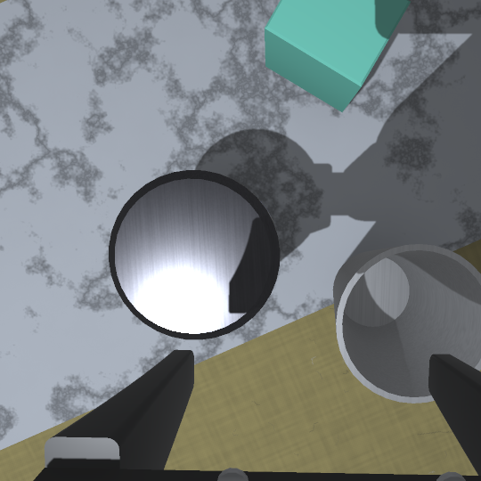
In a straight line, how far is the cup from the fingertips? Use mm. ~165 mm
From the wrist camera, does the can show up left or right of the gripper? Left
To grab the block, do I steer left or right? Right
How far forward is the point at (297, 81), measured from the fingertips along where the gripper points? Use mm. ~157 mm
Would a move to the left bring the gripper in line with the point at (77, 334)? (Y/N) Y
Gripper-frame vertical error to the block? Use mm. Up by 132 mm
